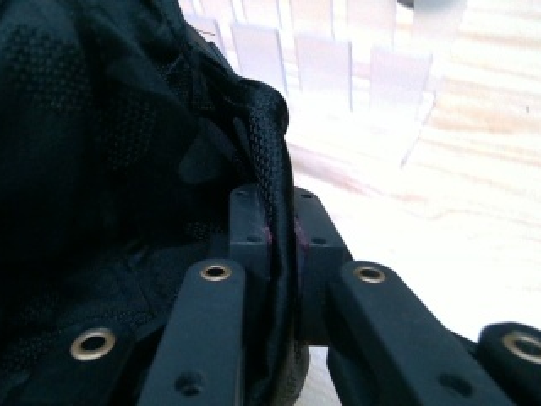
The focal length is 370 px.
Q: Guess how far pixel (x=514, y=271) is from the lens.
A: About 17.1 centimetres.
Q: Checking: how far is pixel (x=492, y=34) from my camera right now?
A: About 28.4 centimetres.
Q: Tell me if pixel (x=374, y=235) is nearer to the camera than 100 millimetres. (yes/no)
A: No.
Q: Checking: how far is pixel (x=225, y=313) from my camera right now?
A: About 6.0 centimetres.
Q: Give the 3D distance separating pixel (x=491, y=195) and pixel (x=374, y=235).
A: About 6.5 centimetres.
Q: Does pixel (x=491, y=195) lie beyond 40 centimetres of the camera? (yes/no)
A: No.
